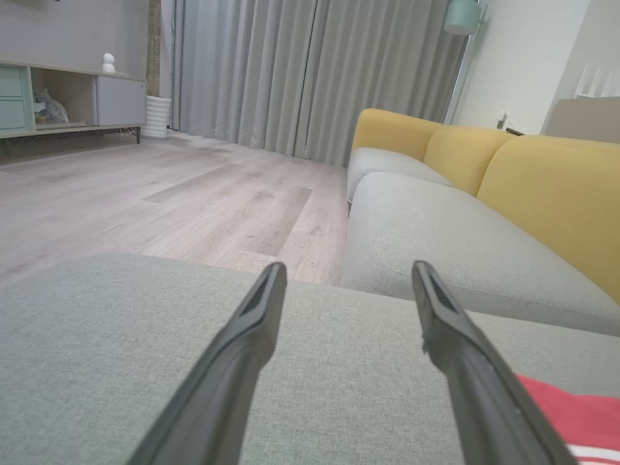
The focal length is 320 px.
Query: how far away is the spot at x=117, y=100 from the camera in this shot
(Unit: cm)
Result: 232.5 centimeters
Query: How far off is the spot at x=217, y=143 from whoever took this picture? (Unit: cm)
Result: 344.4 centimeters
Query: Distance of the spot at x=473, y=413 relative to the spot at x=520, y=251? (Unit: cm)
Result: 77.1 centimeters
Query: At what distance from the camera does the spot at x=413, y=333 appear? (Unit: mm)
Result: 311 millimeters
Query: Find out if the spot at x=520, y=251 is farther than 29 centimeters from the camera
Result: Yes
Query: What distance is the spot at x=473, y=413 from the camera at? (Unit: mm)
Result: 59 millimeters
